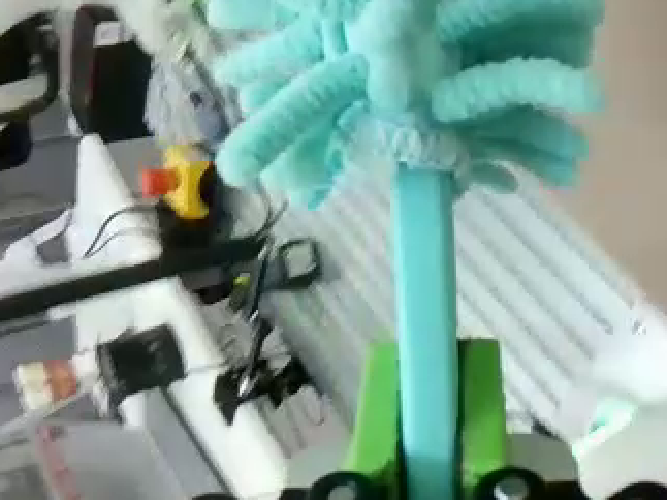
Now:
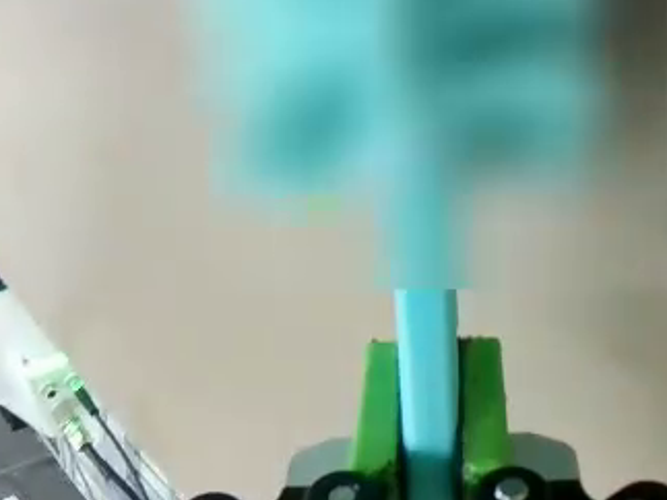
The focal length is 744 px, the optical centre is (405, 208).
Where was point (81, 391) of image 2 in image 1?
[197, 8]
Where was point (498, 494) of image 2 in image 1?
on the gripper
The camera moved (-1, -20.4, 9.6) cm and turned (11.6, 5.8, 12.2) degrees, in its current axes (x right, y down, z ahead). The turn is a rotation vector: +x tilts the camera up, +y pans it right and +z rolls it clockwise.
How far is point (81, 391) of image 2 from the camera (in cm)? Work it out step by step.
Match in image 1: (197, 8)
Lens distortion: too large to triangulate
Depth by eye ≈ 73.6 cm
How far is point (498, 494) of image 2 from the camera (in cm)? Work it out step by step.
Match in image 1: it moves with the camera, so can't triangulate
Depth by eye ≈ 10.0 cm
